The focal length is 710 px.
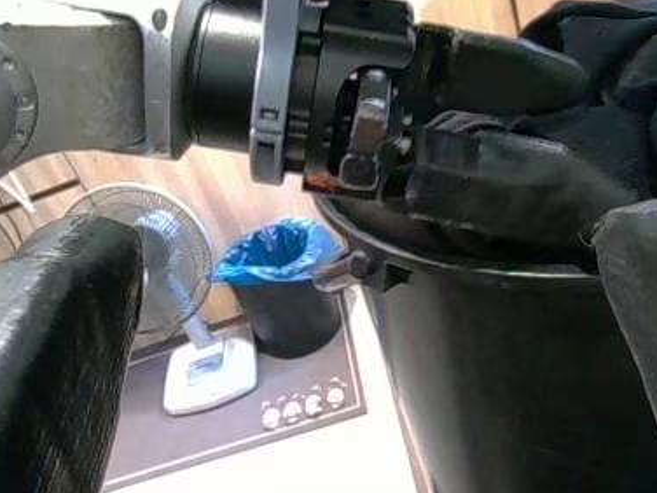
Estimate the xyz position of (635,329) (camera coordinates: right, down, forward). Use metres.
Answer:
(0.041, 0.011, 0.093)

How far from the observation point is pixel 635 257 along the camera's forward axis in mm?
90

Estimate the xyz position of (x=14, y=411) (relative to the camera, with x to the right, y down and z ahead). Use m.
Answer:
(-0.027, 0.014, 0.061)

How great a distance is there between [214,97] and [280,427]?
0.893m

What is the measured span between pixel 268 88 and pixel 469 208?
70 millimetres

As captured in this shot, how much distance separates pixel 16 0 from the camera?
0.206 metres

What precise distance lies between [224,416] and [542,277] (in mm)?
927

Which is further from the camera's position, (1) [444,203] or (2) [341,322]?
(2) [341,322]

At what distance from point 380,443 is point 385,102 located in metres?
0.855

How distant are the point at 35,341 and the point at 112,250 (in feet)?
0.060

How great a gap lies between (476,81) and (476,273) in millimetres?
69

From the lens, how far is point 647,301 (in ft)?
0.289

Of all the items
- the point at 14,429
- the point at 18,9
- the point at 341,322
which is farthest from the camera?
the point at 341,322

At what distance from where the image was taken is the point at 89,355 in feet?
0.245

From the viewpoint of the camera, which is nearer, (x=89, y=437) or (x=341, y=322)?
(x=89, y=437)

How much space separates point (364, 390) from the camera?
1049 mm

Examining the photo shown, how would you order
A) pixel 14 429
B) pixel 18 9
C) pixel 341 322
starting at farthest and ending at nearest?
pixel 341 322 → pixel 18 9 → pixel 14 429

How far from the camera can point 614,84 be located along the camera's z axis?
1.161ft

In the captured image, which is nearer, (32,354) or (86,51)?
(32,354)

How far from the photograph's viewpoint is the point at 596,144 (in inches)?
11.31

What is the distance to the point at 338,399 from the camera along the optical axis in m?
1.053

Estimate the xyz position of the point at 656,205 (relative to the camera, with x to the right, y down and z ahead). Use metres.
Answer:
(0.044, -0.005, 0.094)

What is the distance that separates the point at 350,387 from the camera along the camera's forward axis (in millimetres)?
1060
